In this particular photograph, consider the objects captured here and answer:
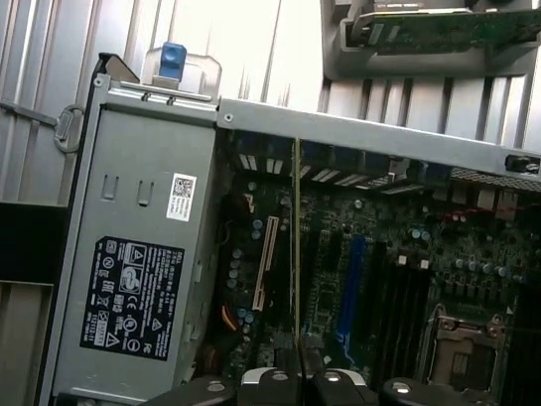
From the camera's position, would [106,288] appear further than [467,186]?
No

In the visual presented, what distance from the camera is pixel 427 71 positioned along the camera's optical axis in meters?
0.39

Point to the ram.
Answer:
(298, 241)

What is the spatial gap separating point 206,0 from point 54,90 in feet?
0.57

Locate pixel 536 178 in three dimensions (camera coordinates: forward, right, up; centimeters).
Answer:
(22.2, 15.2, 1.4)

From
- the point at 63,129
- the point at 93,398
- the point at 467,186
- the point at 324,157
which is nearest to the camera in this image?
the point at 93,398

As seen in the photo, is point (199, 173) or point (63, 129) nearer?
point (199, 173)

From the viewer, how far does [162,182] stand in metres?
0.22

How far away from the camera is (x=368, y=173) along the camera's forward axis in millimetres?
265

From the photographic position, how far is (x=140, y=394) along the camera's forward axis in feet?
0.71

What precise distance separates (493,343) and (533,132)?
0.21m

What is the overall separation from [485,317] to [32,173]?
0.46 metres

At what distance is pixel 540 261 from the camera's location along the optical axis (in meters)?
0.37

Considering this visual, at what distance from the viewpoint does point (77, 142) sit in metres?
0.38

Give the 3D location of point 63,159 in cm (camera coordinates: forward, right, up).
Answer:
(38.0, -20.2, 4.3)

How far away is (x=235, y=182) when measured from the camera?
0.37m

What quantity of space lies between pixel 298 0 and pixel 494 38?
18.4 centimetres

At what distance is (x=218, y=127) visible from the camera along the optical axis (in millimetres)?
220
